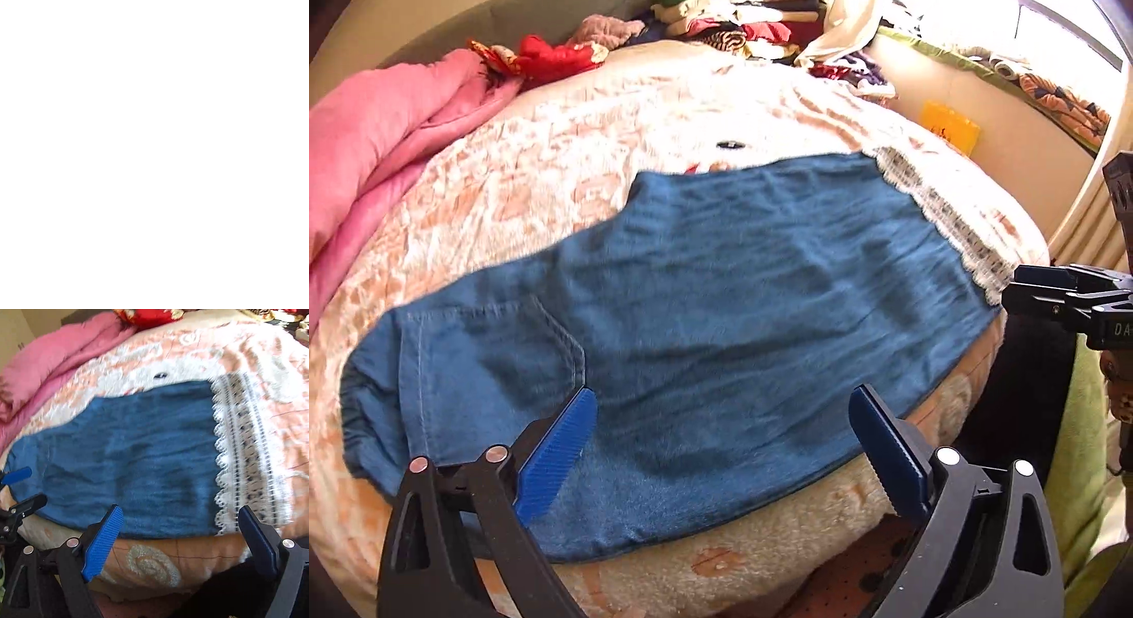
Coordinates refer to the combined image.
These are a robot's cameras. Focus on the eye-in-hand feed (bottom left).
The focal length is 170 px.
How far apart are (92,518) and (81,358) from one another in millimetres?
807

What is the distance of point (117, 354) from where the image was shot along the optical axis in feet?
1.791

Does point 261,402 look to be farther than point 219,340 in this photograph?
No

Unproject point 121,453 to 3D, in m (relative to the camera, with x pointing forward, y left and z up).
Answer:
(0.216, 0.042, 0.012)

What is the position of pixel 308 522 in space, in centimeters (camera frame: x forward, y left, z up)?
(10.9, -14.4, -5.8)

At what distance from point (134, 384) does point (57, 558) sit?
1.133 ft

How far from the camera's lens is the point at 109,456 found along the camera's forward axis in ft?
0.727

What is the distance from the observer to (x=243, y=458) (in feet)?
0.487

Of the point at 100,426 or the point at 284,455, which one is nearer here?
the point at 284,455

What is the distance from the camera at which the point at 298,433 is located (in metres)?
0.143

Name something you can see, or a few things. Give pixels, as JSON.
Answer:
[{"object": "lace hem", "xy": [243, 452]}]

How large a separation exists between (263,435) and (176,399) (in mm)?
128

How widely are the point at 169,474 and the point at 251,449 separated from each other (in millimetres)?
85

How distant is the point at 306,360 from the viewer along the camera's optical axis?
199mm

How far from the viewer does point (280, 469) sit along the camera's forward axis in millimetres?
122

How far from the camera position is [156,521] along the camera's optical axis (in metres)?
0.161

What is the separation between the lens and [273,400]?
181 mm

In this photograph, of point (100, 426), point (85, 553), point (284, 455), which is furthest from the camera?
point (100, 426)
